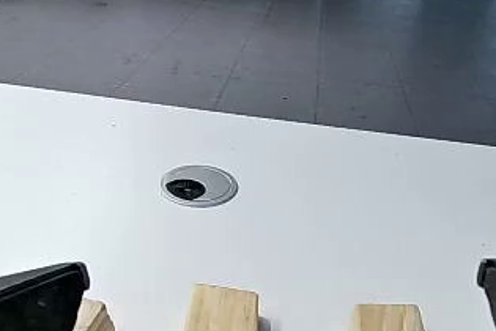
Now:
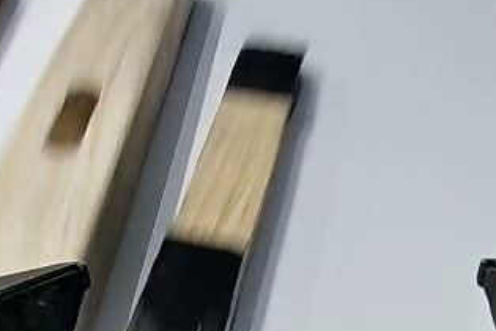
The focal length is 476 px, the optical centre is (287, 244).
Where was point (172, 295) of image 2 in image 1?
out of view
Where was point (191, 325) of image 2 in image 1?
out of view
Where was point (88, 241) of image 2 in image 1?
out of view
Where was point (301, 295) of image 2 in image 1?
out of view
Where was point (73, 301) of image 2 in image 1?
on the gripper
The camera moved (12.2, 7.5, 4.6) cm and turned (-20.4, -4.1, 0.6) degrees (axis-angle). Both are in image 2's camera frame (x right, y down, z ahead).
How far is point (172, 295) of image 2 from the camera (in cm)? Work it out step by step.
Same point in image 1: out of view, so can't triangulate
Depth ~ 13.1 cm
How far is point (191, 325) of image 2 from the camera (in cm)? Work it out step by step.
Same point in image 1: out of view, so can't triangulate
Depth ~ 12.6 cm
